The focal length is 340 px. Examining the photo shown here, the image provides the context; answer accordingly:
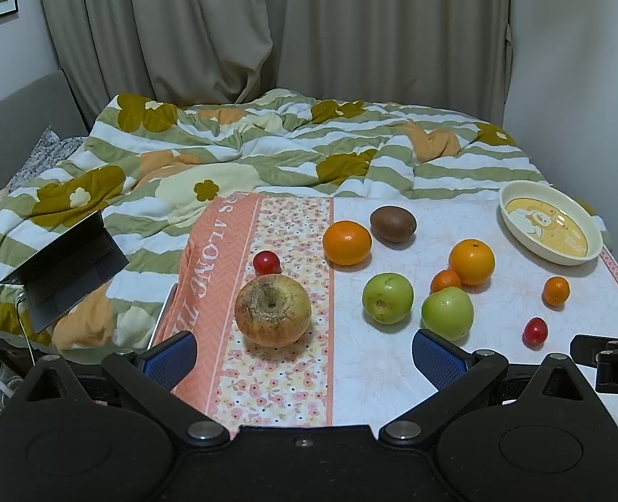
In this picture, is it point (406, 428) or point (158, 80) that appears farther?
point (158, 80)

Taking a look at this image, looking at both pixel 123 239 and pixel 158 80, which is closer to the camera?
pixel 123 239

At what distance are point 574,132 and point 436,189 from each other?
2.090 feet

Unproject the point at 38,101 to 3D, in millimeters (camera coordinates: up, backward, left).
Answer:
(661, -994, 1174)

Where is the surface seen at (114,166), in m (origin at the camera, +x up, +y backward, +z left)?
(0.270, -0.912, 0.612)

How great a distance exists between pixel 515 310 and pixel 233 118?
1.093 m

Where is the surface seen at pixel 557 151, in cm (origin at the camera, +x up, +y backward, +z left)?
(38.1, -97.8, -94.2)

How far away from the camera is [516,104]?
1.191 metres

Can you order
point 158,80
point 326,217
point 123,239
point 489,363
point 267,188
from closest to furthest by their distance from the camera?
1. point 489,363
2. point 326,217
3. point 123,239
4. point 267,188
5. point 158,80

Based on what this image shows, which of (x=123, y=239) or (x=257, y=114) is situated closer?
(x=123, y=239)

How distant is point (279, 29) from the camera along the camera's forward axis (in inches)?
47.96

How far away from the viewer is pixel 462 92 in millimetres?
1423

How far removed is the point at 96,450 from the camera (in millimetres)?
46

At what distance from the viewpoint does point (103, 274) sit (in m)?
0.679

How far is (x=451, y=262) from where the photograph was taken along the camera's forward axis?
37.4 cm

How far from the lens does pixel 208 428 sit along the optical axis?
61 mm

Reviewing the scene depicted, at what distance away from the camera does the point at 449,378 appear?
0.353 ft

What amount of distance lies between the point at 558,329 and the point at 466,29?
4.853ft

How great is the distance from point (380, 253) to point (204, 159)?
0.749m

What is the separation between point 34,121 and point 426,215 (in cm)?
151.3

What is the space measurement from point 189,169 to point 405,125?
734 millimetres

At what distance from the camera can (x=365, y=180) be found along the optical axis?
0.798 metres

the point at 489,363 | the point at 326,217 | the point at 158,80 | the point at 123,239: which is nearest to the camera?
the point at 489,363
